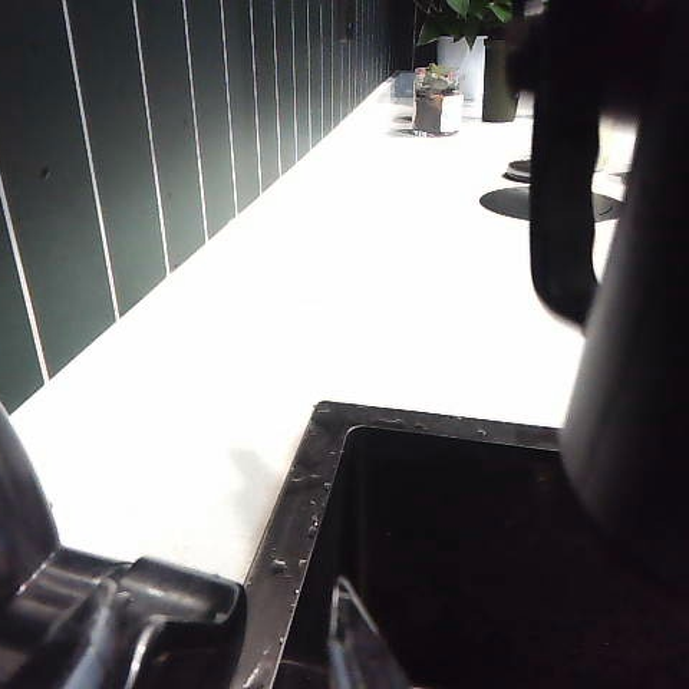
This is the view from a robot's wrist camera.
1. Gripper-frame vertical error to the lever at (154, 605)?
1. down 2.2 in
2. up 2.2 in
1
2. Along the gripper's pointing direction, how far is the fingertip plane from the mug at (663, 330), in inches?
0.8 in
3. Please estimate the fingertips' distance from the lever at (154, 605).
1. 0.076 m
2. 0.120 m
1
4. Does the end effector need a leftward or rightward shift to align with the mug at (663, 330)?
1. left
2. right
2
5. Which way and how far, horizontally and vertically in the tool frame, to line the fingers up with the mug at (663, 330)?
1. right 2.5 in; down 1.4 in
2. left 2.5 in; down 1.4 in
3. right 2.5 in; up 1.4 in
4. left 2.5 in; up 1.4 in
3
